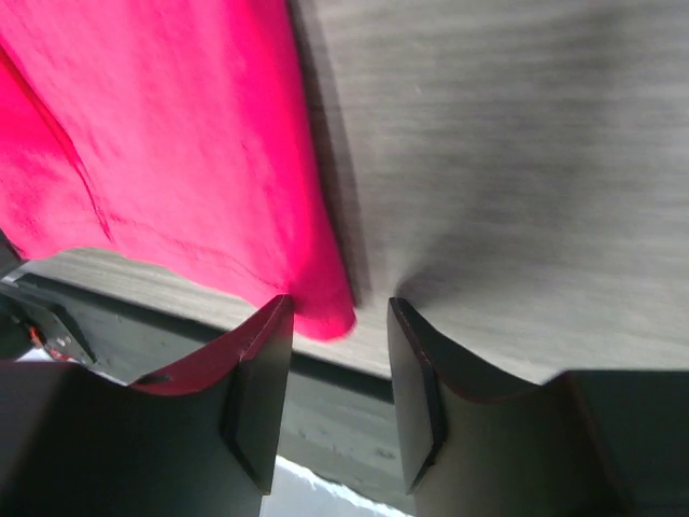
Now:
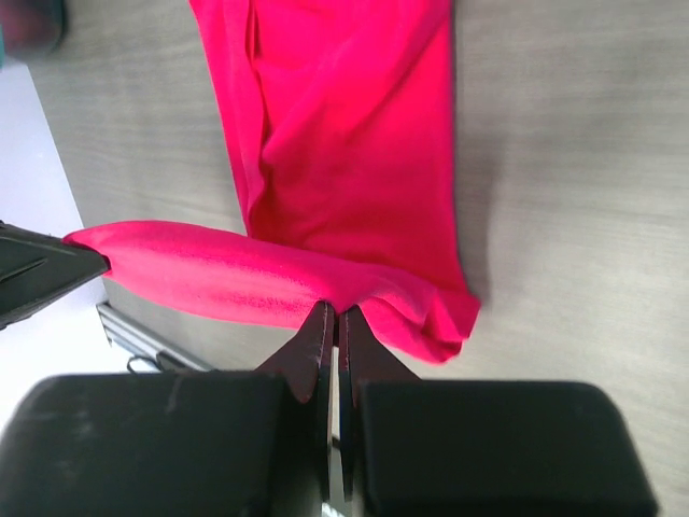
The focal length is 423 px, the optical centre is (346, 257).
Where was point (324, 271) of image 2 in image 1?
moved
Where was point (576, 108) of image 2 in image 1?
out of view
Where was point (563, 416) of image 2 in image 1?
on the gripper
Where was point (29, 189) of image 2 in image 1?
out of view
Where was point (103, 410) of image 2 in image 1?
on the gripper
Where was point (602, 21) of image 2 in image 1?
out of view
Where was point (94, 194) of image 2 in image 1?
out of view
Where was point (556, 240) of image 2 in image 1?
out of view
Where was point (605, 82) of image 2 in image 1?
out of view
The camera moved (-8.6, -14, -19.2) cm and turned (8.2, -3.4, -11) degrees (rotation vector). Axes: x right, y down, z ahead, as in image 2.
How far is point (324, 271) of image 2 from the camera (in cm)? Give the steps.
Match in image 1: it moved, so can't triangulate
Depth by eye ≈ 15.6 cm
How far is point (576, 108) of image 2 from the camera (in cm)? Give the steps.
Match in image 1: out of view, so can't triangulate
Depth by eye ≈ 20.0 cm
